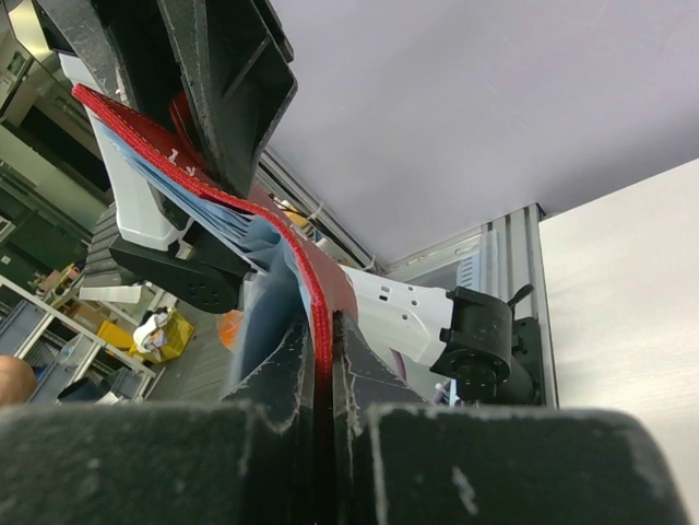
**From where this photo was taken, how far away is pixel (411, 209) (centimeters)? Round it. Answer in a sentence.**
In camera coordinates, pixel (411, 209) has a depth of 77cm.

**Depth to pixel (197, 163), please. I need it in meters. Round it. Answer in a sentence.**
Looking through the camera, pixel (197, 163) is about 0.16m away.

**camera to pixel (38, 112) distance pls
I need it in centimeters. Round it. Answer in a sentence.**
Pixel (38, 112) appears at a camera distance of 410cm.

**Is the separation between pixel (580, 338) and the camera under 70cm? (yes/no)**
yes

